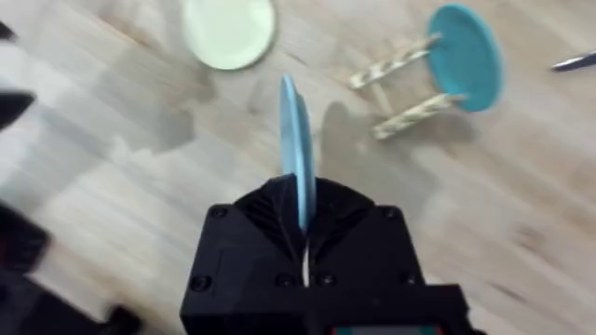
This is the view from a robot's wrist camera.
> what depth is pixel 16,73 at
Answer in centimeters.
45.8 centimeters
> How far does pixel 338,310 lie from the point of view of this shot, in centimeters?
9.9 centimeters
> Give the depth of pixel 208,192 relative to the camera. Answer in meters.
0.452 meters
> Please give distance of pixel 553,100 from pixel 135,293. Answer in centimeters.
59.6 centimeters
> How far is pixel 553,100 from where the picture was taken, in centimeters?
40.9 centimeters
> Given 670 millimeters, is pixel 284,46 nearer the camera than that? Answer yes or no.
yes
